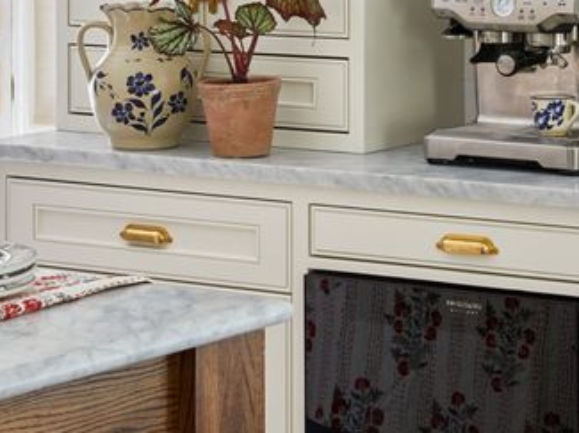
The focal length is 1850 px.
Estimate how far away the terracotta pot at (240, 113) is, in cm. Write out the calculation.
Edge pixels: (254, 76), (254, 160)
Actual size ≈ 16.1 cm
Apparent size = 160 − 76 = 84 px
Depth = focal length × actual size / apparent size = 1850 × 16.1 / 84 = 354.6 cm
